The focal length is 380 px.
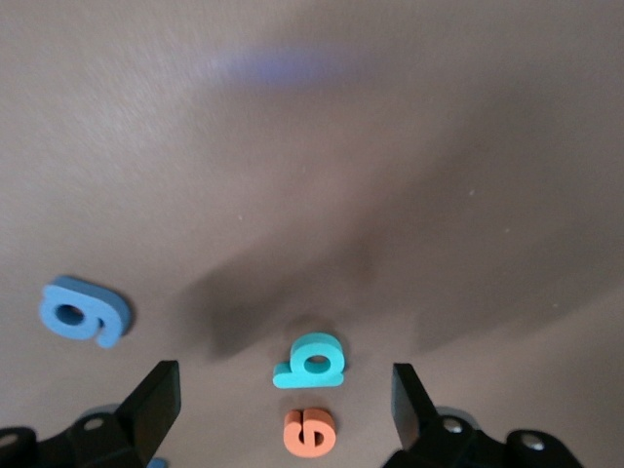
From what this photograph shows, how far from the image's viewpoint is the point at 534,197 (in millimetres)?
149

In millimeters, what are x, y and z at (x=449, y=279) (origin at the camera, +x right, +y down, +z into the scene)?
(58, 19, 161)

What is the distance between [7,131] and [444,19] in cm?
15.9

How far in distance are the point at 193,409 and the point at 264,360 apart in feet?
0.152

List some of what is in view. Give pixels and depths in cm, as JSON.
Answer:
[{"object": "blue lowercase letter", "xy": [85, 313], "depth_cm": 15.4}]

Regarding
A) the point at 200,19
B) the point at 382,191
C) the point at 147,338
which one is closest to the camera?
the point at 200,19

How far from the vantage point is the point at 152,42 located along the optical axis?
12.6cm

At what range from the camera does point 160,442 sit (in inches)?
5.17

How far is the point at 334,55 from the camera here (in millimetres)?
129

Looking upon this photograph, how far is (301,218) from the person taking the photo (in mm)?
150

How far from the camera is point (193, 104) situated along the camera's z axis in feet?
0.438

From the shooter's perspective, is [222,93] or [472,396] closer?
[222,93]

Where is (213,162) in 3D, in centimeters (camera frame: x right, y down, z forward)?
(-3.8, -2.7, 14.1)

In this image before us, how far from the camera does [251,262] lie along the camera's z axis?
15.6cm

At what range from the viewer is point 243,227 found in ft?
0.494

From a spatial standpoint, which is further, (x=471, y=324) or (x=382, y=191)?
(x=471, y=324)

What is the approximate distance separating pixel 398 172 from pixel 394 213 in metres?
0.016

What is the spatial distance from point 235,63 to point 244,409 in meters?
0.155
